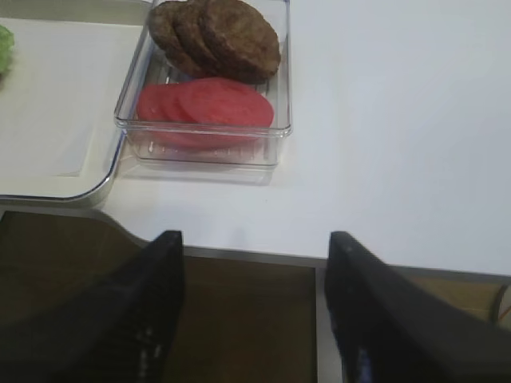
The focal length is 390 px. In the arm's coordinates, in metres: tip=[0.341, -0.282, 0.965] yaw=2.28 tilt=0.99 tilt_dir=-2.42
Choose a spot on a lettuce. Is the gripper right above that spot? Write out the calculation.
Lettuce: at (5, 35)
Where the gripper would land: (258, 357)
Error right in the image ≈ -0.232 m
Error up in the image ≈ 0.264 m
Image right, in the arm's axes = (cos(yaw), sin(yaw)) = (cos(2.28), sin(2.28)) = (-0.651, 0.759)
Image up, in the arm's axes = (-sin(yaw), cos(yaw)) = (-0.759, -0.651)
Move = error right * image right + error up * image up = -0.232 * (-0.651, 0.759) + 0.264 * (-0.759, -0.651) = (-0.049, -0.348) m
Target = tip + move = (0.341, -0.282) + (-0.049, -0.348) = (0.292, -0.630) m
Length of the move = sqrt((-0.049)^2 + (-0.348)^2) = 0.351 m
Lined up (within 0.02 m)? 0.351 >= 0.02, so no
